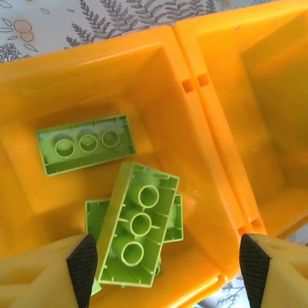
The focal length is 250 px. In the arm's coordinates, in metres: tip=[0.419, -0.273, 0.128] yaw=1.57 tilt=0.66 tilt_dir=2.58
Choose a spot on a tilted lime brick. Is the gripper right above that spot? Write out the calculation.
Tilted lime brick: at (137, 224)
Spot straight below the gripper: (132, 223)
Offset right in the image ≈ 0.004 m
Offset up in the image ≈ -0.001 m
Image right, in the arm's axes = (cos(yaw), sin(yaw)) = (cos(1.57), sin(1.57)) = (0.001, 1.000)
Image up, in the arm's axes = (-sin(yaw), cos(yaw)) = (-1.000, 0.001)
Move = offset right × image right + offset up × image up = 0.004 × (0.001, 1.000) + (-0.001) × (-1.000, 0.001) = (0.001, 0.004) m
Target = tip + move = (0.419, -0.273) + (0.001, 0.004) = (0.420, -0.269) m
Length of the move = √(0.001² + 0.004²) = 0.004 m
Lined up (within 0.02 m)? 0.004 < 0.02, so yes
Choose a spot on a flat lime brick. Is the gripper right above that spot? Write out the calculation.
Flat lime brick: at (86, 143)
Spot straight below the gripper: (132, 223)
Offset right in the image ≈ -0.023 m
Offset up in the image ≈ 0.051 m
Image right, in the arm's axes = (cos(yaw), sin(yaw)) = (cos(1.57), sin(1.57)) = (0.001, 1.000)
Image up, in the arm's axes = (-sin(yaw), cos(yaw)) = (-1.000, 0.001)
Move = offset right × image right + offset up × image up = -0.023 × (0.001, 1.000) + 0.051 × (-1.000, 0.001) = (-0.051, -0.023) m
Target = tip + move = (0.419, -0.273) + (-0.051, -0.023) = (0.368, -0.296) m
Length of the move = √((-0.051)² + (-0.023)²) = 0.056 m
Lined up (within 0.02 m)? 0.056 ≥ 0.02, so no
